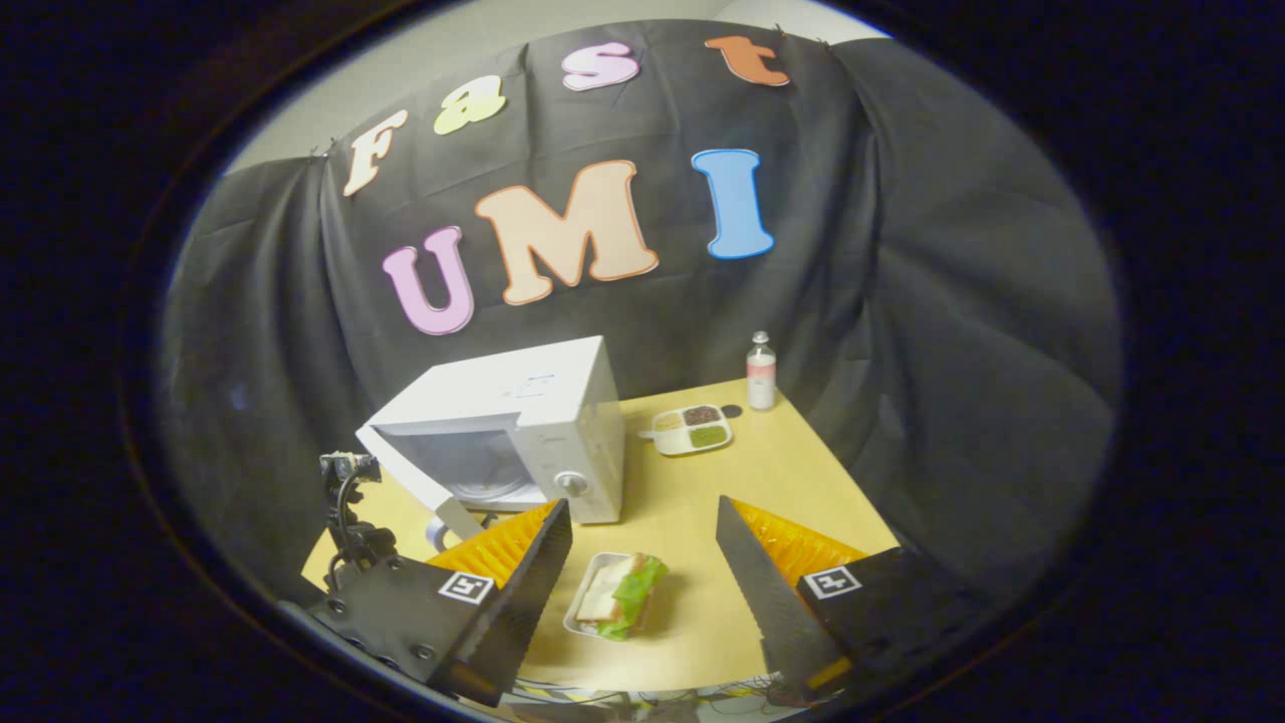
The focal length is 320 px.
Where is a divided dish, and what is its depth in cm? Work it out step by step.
Location: (690, 430)
Endpoints: (648, 437), (727, 422)
Size in the image = √((727 - 648)² + (437 - 422)²) = 80 px
Real size ≈ 16.8 cm
Distance = focal length · real size / size in the image = 320 · 16.8 / 80 = 67.2 cm
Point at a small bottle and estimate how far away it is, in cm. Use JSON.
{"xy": [760, 372], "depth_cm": 63.5}
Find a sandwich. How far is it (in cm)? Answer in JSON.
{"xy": [616, 592], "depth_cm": 25.2}
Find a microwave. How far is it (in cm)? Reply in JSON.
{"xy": [521, 433], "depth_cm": 36.5}
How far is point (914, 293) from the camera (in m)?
0.567
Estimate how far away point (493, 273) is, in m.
0.658
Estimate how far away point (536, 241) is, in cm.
62.2
